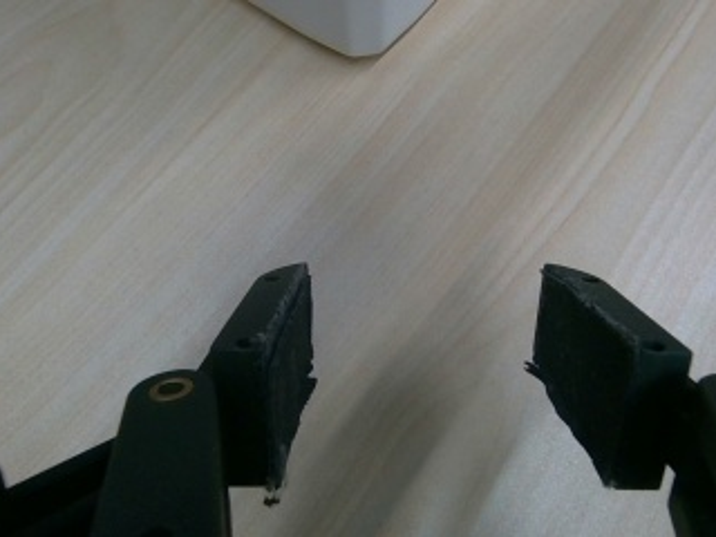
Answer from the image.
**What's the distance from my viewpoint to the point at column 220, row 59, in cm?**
~16.9 cm

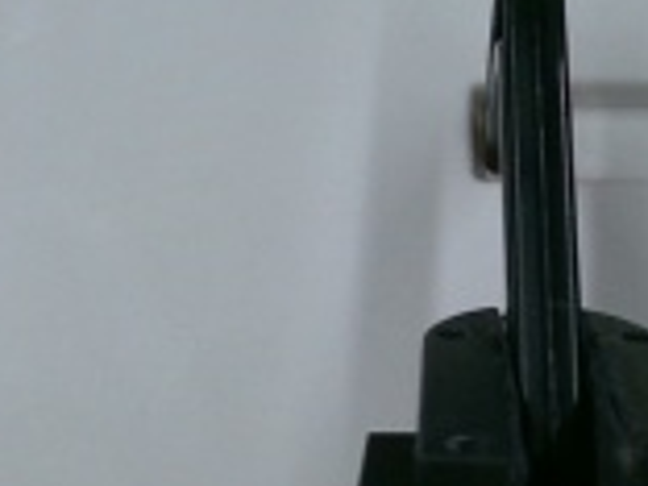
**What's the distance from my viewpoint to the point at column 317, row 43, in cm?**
~15.5 cm

